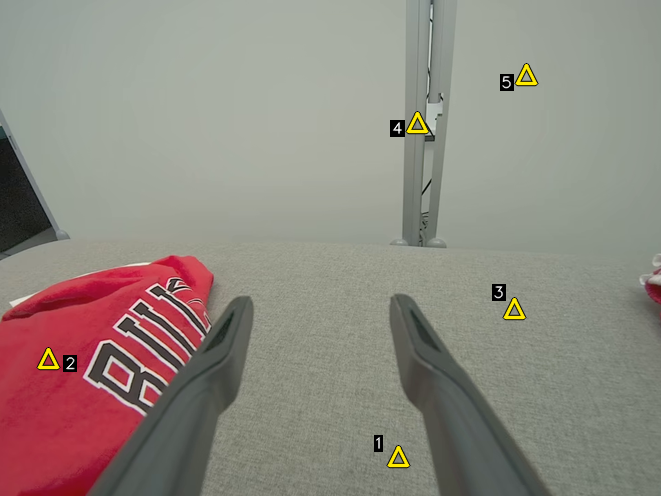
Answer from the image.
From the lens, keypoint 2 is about 167mm away.
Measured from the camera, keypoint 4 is 604mm away.
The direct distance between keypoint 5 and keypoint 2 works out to 659mm.
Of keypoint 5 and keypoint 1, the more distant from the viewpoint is keypoint 5.
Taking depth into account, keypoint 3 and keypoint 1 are 163mm apart.
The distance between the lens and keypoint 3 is 272mm.
